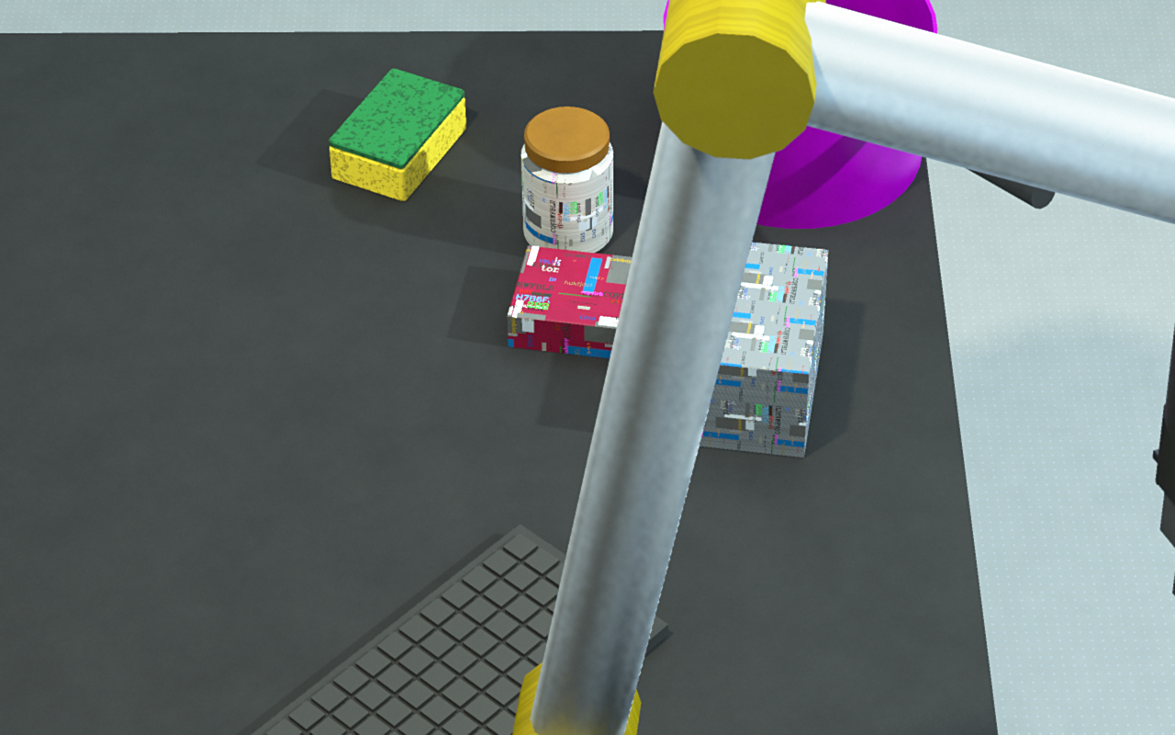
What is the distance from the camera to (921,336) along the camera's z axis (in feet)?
6.764

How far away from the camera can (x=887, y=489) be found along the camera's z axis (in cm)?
195.5

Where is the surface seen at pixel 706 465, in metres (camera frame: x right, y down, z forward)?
(0.080, 0.066, 1.972)

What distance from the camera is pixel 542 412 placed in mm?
2010

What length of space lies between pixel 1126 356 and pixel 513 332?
132.3cm

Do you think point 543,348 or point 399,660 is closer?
point 399,660

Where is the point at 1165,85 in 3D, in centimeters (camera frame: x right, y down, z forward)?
(70.0, -34.1, 354.6)

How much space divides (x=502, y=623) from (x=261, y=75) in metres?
0.616

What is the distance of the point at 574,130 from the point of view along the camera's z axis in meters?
2.077

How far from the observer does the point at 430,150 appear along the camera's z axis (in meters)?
2.181

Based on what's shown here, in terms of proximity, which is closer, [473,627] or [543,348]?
[473,627]

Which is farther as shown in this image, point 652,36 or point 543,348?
point 652,36

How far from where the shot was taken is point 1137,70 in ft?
11.708

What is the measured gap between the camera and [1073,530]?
9.897 ft

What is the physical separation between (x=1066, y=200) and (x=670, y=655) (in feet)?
5.462

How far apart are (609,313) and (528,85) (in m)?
0.302

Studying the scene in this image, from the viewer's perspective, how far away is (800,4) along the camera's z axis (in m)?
1.291
